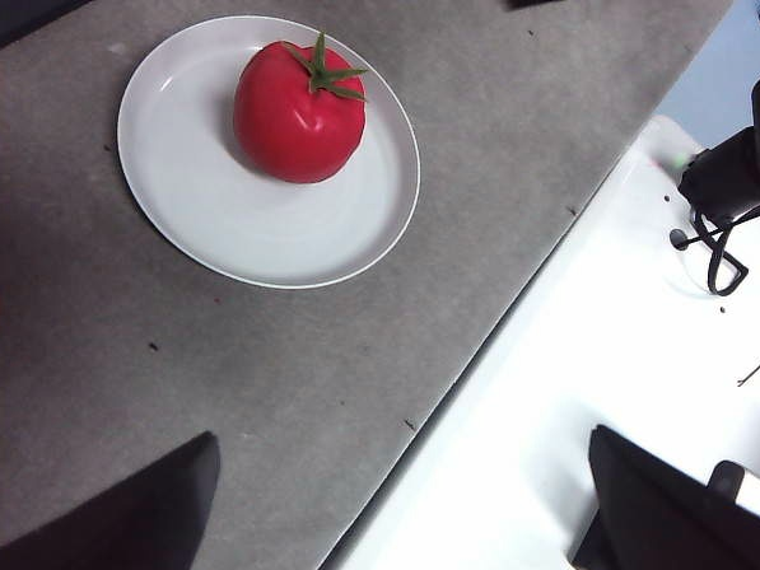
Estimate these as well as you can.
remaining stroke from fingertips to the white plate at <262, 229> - 9.9 in
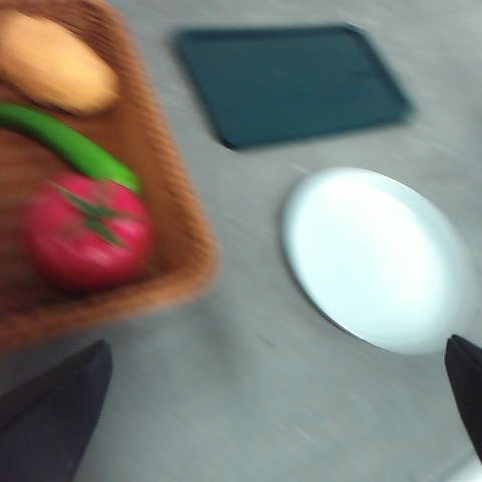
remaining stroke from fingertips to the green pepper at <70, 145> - 10.1 in
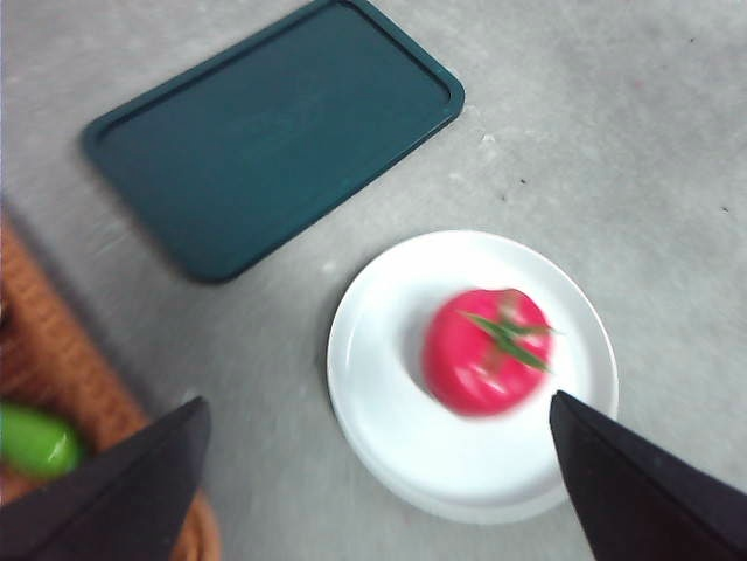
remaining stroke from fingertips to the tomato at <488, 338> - 6.4 in
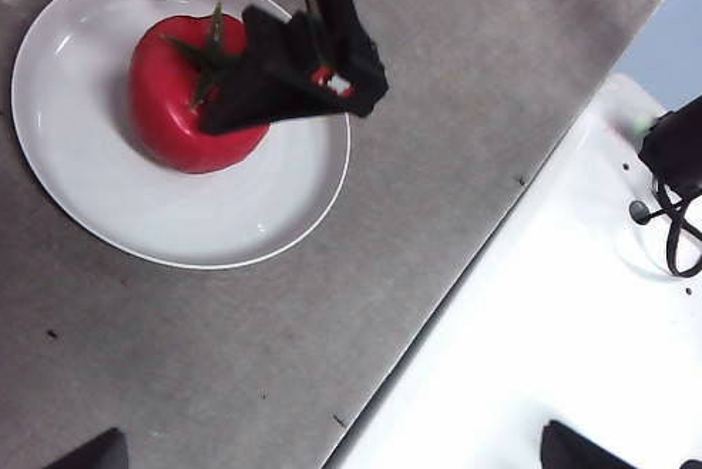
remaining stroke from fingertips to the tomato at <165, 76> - 9.2 in
